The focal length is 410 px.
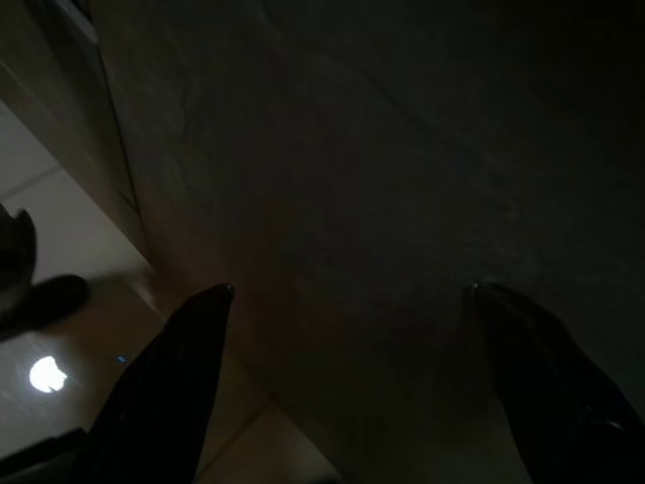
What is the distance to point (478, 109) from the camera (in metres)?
0.087

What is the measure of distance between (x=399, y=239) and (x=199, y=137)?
5.21 inches

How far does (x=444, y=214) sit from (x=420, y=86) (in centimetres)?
3.5

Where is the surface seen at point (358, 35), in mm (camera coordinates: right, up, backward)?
(9, 48, -97)

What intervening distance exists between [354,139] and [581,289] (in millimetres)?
71

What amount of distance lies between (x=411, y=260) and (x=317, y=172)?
0.044m

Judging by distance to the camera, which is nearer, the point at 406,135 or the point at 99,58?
the point at 406,135

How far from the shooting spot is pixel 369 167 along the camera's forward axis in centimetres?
12.1

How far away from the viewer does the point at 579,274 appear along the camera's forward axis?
0.097 meters

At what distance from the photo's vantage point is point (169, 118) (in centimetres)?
23.4

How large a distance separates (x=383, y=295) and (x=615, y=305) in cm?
7.6

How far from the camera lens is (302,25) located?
108 millimetres

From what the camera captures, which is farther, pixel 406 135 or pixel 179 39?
pixel 179 39

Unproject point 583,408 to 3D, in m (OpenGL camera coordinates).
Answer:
(0.044, -0.029, -0.068)

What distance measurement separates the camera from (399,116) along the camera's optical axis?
0.336 ft

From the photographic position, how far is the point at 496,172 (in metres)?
0.094

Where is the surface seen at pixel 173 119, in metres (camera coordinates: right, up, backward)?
(-0.083, 0.065, -0.228)

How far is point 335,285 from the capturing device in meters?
0.186

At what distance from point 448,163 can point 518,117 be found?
0.069ft

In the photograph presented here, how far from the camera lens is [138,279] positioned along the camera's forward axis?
2.301ft

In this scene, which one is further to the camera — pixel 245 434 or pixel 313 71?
pixel 245 434

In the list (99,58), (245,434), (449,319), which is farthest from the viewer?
(245,434)

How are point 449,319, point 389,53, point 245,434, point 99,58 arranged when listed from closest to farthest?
point 389,53 < point 449,319 < point 99,58 < point 245,434
